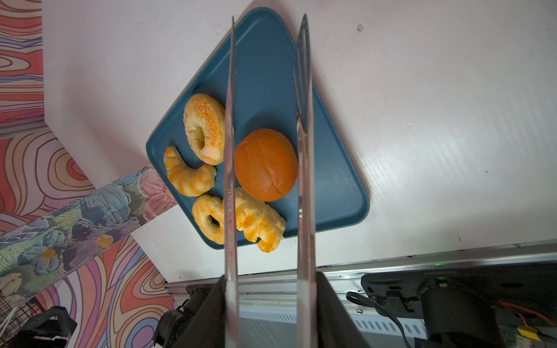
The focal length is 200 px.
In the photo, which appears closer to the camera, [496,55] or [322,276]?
[322,276]

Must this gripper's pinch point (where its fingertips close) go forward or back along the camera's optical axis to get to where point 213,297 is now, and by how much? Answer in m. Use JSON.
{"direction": "back", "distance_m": 0.019}

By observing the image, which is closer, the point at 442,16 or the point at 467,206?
the point at 442,16

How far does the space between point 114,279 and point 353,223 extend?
0.876 meters

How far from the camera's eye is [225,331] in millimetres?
74

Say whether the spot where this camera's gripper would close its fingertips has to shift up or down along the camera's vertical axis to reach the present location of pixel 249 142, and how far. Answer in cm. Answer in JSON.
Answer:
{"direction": "up", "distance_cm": 8.9}

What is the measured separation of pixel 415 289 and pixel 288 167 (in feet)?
0.636

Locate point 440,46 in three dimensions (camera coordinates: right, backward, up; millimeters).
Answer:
(146, -167, 102)

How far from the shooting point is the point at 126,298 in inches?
28.52

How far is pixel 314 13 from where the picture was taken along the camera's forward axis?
0.656 ft

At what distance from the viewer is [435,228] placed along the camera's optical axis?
0.749ft

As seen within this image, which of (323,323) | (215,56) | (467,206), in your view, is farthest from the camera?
(215,56)

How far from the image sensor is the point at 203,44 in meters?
0.274

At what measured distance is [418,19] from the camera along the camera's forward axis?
167mm

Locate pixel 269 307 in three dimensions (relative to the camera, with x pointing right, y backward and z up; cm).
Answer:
(0.1, -46.9, -29.9)

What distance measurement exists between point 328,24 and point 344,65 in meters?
0.040

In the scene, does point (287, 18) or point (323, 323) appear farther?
point (287, 18)

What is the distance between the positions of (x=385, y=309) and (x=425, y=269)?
0.091 m

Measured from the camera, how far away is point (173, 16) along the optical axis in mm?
279

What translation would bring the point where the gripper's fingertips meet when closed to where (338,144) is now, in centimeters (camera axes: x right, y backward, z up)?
(8.4, -14.3, 8.4)

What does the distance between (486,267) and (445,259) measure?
0.036 meters

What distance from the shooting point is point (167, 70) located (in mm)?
326

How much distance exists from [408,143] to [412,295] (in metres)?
0.161

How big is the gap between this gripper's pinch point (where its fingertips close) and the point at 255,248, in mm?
327

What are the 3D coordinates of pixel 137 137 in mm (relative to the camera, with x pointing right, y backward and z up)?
(-302, -449, 79)

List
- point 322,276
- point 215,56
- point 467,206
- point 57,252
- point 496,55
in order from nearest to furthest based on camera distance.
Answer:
point 322,276 < point 496,55 < point 467,206 < point 215,56 < point 57,252

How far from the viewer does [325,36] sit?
0.667 ft
